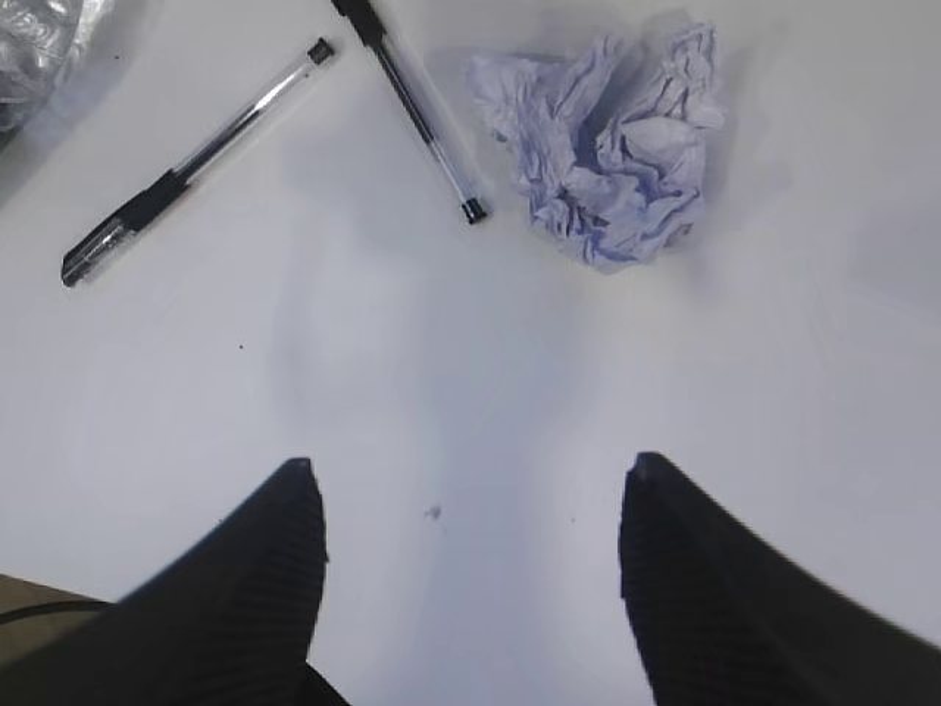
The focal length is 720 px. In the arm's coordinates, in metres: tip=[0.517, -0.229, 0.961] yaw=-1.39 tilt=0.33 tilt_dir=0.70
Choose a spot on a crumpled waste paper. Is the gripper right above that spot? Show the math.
Crumpled waste paper: pixel (610, 140)
Going straight down, the gripper lands at: (529, 328)
Offset right in the picture: about 0.029 m
Offset up in the picture: about 0.071 m
Picture right, in the arm's axes = (cos(yaw), sin(yaw)) = (cos(-1.39), sin(-1.39)) = (0.180, -0.984)
Picture up, in the arm's axes = (-sin(yaw), cos(yaw)) = (0.984, 0.180)
Move = offset right * picture right + offset up * picture up = 0.029 * (0.180, -0.984) + 0.071 * (0.984, 0.180) = (0.075, -0.016) m
Target = tip + move = (0.517, -0.229) + (0.075, -0.016) = (0.592, -0.245) m
Distance to move = sqrt(0.075^2 + (-0.016)^2) = 0.077 m
Lined up (within 0.02 m)? 0.077 >= 0.02, so no
